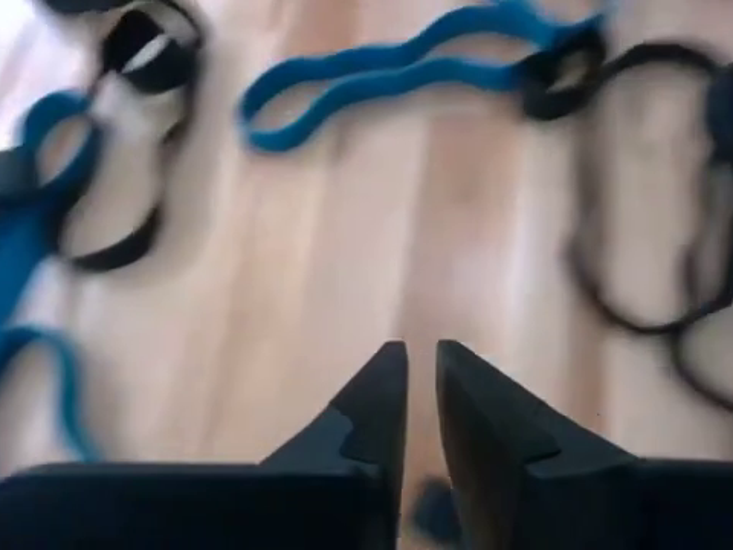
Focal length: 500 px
the spot at [703, 382] z-depth = 0.19 metres
the spot at [159, 312] or the spot at [648, 428] farther away = the spot at [159, 312]
depth reading for the spot at [422, 365] = 0.20 metres
the spot at [408, 327] camera range = 0.21 metres
